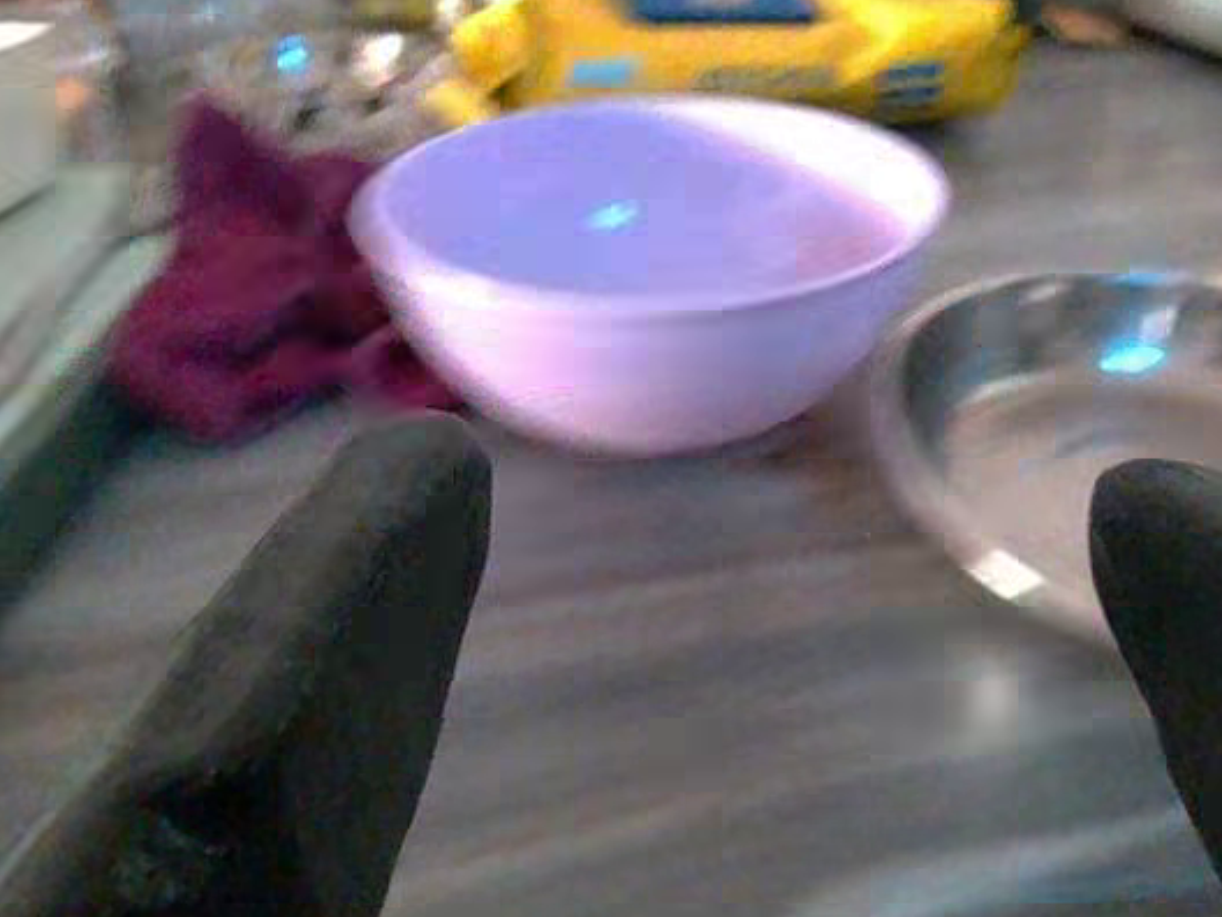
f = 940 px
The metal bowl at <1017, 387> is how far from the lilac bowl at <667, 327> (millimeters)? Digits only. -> 105
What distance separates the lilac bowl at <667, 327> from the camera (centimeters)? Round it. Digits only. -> 19
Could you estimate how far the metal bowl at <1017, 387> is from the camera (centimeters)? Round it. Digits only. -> 25
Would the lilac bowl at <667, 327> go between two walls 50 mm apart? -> No.
